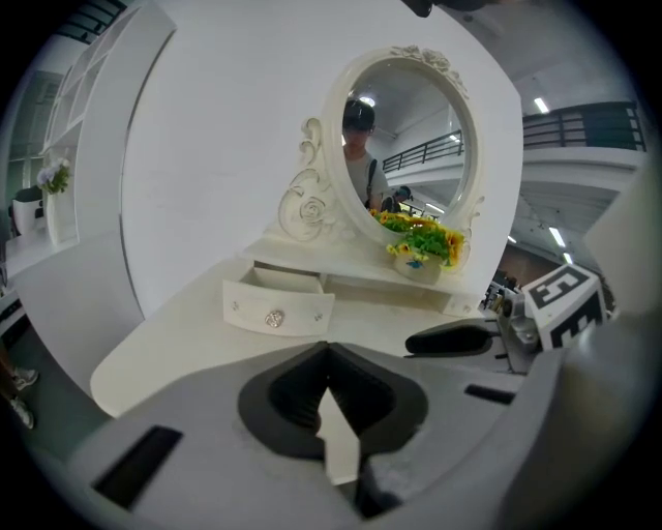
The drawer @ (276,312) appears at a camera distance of 209 mm.
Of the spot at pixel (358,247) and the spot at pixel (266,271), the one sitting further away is the spot at pixel (358,247).
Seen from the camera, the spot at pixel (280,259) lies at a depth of 288 mm.
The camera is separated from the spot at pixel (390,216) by 377 mm.
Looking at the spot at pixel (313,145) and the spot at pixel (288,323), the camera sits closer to the spot at pixel (288,323).
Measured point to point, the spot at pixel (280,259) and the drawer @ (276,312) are 112 mm apart.
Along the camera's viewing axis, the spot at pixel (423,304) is 448 mm out.
